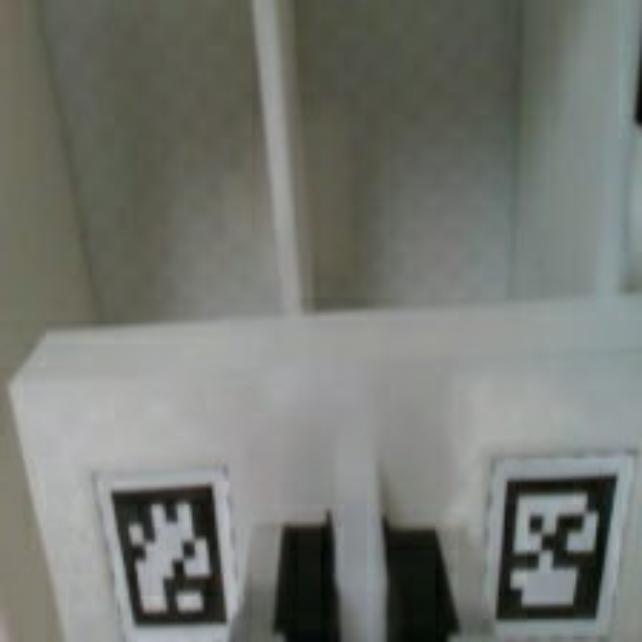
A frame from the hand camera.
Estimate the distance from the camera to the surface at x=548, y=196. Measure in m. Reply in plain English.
Its depth is about 0.106 metres.
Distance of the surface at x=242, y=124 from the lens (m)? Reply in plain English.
Maybe 0.123 metres.
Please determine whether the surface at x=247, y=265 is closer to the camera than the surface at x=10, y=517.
no
